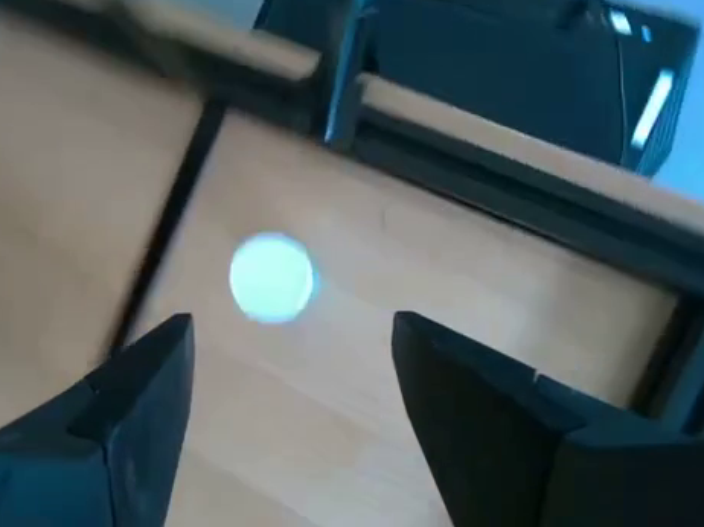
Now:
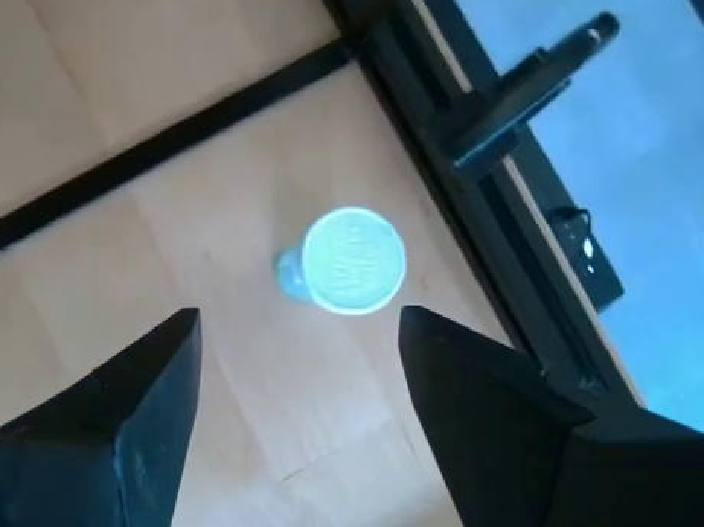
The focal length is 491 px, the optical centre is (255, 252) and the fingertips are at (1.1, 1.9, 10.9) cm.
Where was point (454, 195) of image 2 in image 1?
[356, 153]
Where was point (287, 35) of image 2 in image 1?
[174, 125]
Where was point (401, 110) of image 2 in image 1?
[279, 122]
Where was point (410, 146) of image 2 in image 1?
[306, 135]
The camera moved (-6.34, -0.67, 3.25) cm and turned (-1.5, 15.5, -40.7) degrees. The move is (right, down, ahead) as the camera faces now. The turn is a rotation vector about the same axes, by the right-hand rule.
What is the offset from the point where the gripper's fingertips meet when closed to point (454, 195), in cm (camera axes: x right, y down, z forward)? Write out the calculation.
Same point in image 1: (356, 153)
Lens distortion: small
With the camera's turn undone = (356, 153) rotated by (1.5, -15.5, 40.7) degrees = (276, 187)
Shift in x = 276 − 454 = -178 px
Pixels from centre = 276 − 255 = 21 px
Depth = (focal length × move right − pixels from centre × move ahead) ÷ shift = (491 × (-6.34) − 21 × 3.25) ÷ (-178) = (-3112.94 − 68.25) ÷ (-178) = -3181.19 ÷ (-178) = 17.9 cm
Right of the camera = (x − centre x) × depth ÷ focal length = (454 − 255) × 17.9 ÷ 491 = 7.3 cm
Down from the camera = (y − centre y) × depth ÷ focal length = (195 − 252) × 17.9 ÷ 491 = -2.1 cm
Offset = (right, down, depth) − fingertips = (7.3, -2.1, 17.9) − (1.1, 1.9, 10.9) = (6.2, -4.0, 7.0) cm
Would the fingertips close on that exact spot? no
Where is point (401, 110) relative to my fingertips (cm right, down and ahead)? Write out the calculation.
Same point in image 1: (279, 122)
Lens distortion: small
With the camera's turn undone = (279, 122) rotated by (1.5, -15.5, 40.7) degrees = (240, 111)
Shift in x = 240 − 401 = -161 px
Pixels from centre = 240 − 255 = -15 px
Depth = (focal length × move right − pixels from centre × move ahead) ÷ shift = (491 × (-6.34) − (-15) × 3.25) ÷ (-161) = (-3112.94 − (-48.75)) ÷ (-161) = -3064.19 ÷ (-161) = 19.0 cm
Right of the camera = (x − centre x) × depth ÷ focal length = (401 − 255) × 19.0 ÷ 491 = 5.6 cm
Down from the camera = (y − centre y) × depth ÷ focal length = (110 − 252) × 19.0 ÷ 491 = -5.5 cm
Offset = (right, down, depth) − fingertips = (5.6, -5.5, 19.0) − (1.1, 1.9, 10.9) = (4.5, -7.4, 8.1) cm
Would the fingertips close on that exact spot? no
